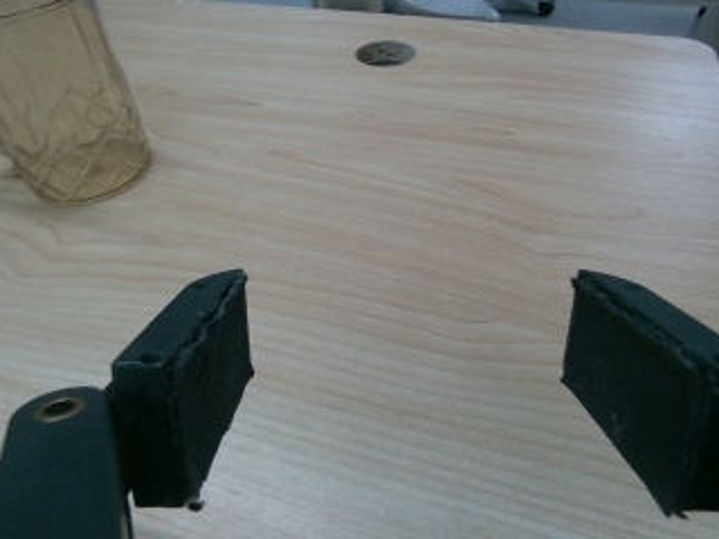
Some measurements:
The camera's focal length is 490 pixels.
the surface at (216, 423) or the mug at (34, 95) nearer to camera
the surface at (216, 423)

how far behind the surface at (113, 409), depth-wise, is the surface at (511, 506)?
approx. 9.2 cm

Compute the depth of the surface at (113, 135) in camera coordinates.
approx. 26.7 cm

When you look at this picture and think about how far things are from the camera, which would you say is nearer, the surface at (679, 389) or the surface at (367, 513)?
the surface at (679, 389)

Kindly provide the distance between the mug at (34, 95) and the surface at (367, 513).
approx. 23.8 cm

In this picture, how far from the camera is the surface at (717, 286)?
approx. 21.4 cm

